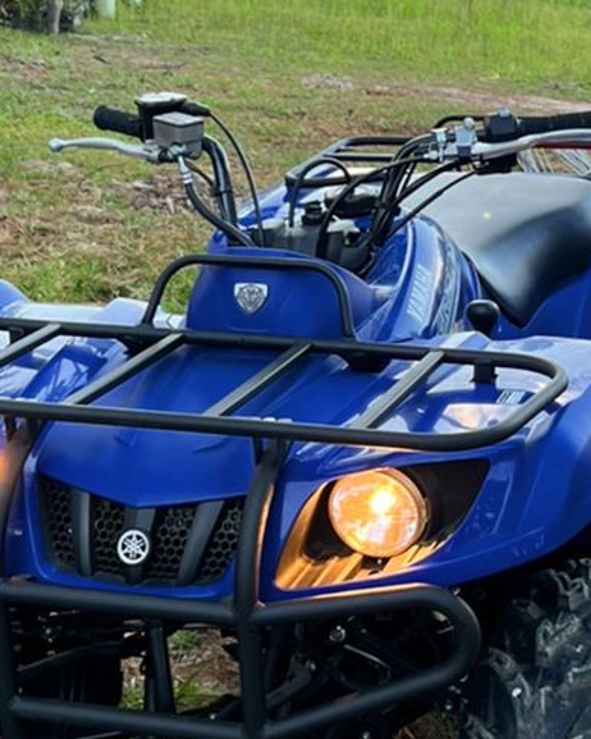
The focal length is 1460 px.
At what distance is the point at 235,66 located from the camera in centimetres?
1507

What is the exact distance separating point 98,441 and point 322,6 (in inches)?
832

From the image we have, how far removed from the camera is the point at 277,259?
2356 mm

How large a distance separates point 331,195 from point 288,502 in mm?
1008

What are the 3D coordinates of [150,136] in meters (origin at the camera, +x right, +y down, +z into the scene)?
(-0.26, -0.42, 2.66)

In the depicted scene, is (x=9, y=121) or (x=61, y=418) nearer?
(x=61, y=418)

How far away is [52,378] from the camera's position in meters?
2.34

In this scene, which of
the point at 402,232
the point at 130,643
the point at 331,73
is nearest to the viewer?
the point at 130,643

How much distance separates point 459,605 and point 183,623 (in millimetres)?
387

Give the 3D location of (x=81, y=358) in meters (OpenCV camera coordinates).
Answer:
(-0.35, -0.02, 2.43)

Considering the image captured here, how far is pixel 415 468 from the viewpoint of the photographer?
2.01 metres

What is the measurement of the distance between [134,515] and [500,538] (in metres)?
0.52

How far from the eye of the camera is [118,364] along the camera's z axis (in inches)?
90.9

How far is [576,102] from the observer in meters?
14.3

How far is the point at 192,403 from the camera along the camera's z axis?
2213 mm

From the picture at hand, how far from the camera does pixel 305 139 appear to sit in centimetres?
1042

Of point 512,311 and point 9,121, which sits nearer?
point 512,311

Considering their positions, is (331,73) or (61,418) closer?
(61,418)

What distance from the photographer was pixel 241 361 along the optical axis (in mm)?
2341

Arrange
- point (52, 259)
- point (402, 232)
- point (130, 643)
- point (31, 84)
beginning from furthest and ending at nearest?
point (31, 84), point (52, 259), point (402, 232), point (130, 643)

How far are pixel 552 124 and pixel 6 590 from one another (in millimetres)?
1381

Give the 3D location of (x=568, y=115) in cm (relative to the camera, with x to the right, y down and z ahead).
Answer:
(52, -48, 280)

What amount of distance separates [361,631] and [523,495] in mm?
330
